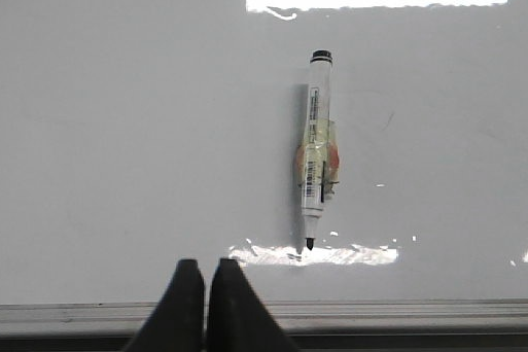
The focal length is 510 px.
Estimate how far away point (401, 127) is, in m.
0.367
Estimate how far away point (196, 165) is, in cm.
35.6
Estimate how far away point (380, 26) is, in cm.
39.0
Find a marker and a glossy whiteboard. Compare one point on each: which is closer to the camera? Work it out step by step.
Marker: pixel (315, 187), depth ≈ 33.1 cm
Glossy whiteboard: pixel (91, 105), depth ≈ 36.8 cm
Comparison: 33.1 < 36.8
Answer: marker
